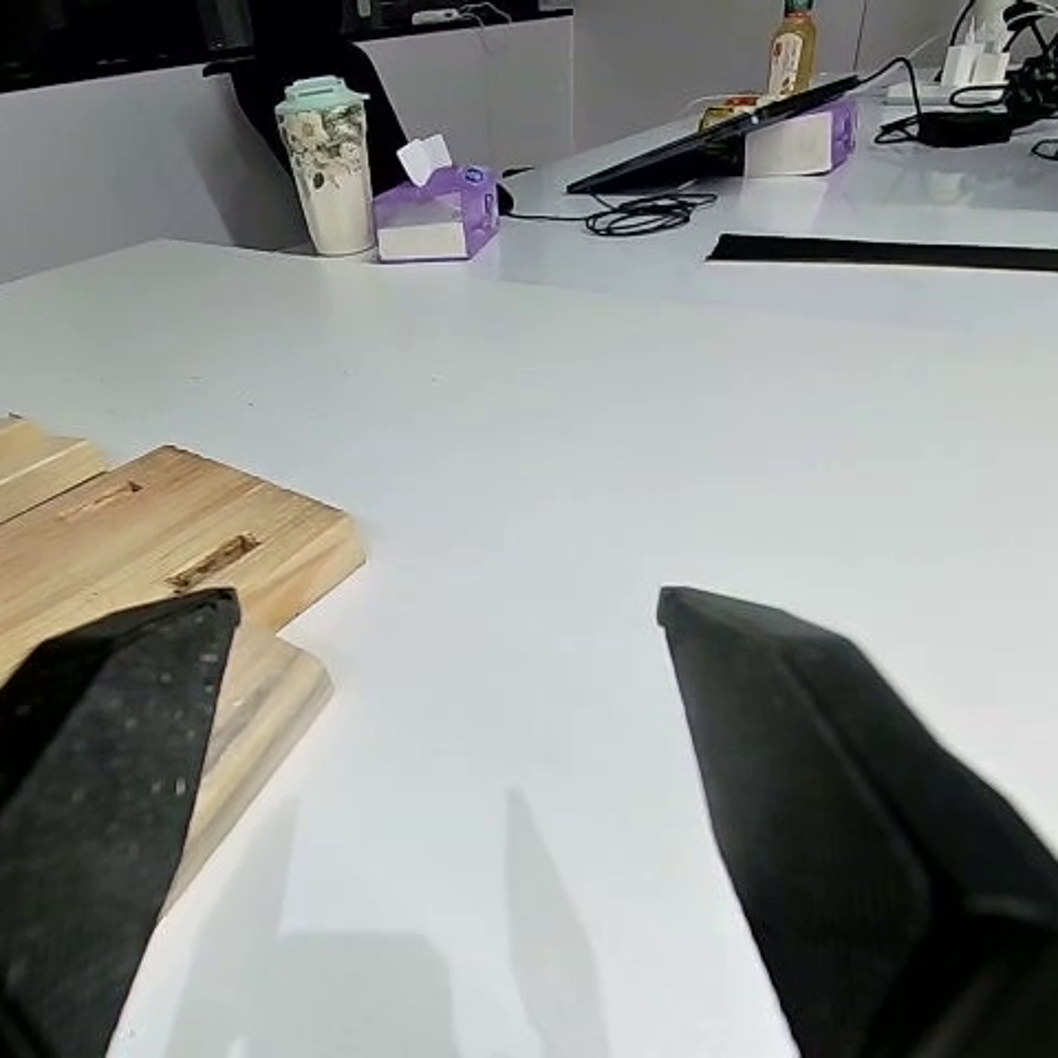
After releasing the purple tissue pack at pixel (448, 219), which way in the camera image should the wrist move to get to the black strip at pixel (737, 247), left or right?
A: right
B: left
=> A: right
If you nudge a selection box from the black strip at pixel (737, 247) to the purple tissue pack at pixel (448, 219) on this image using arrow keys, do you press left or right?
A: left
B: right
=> A: left
